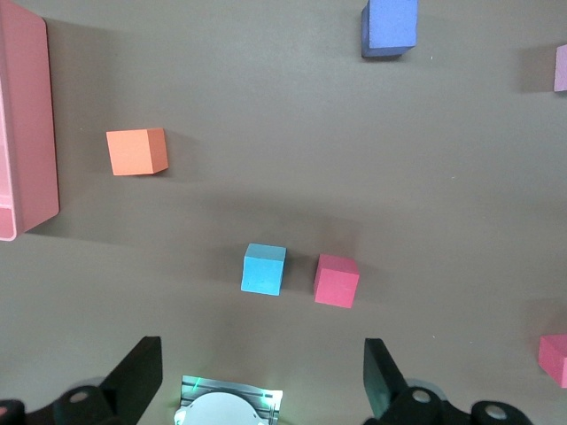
Looking at the image, is the blue block @ column 388, row 19 situated on the gripper's left or right?
A: right
B: left

A

Would the gripper still be short of the blue block @ column 388, row 19 after advancing 100 mm in the direction it points?
A: Yes
B: No

A

To point my fingers straight at the blue block @ column 388, row 19, up or down in my image?
A: up
B: down

A

